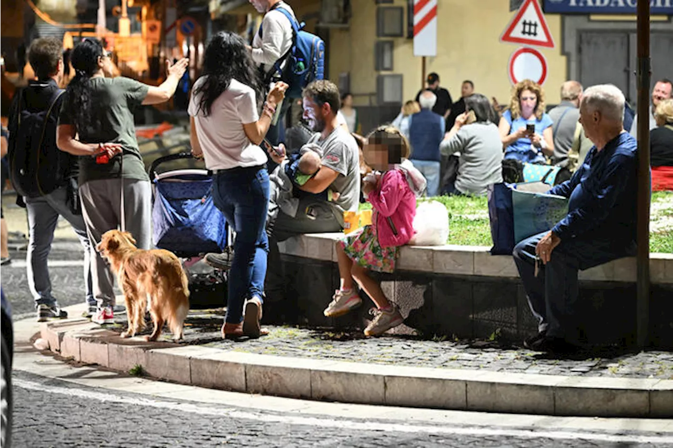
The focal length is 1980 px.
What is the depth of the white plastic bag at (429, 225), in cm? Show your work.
Endpoints: (429, 200), (429, 246)
Real span ≈ 30.2 cm
Span in pixels = 246 - 200 = 46 px
Depth = focal length × real span / span in pixels = 1980 × 30.2 / 46 = 1299.9 cm
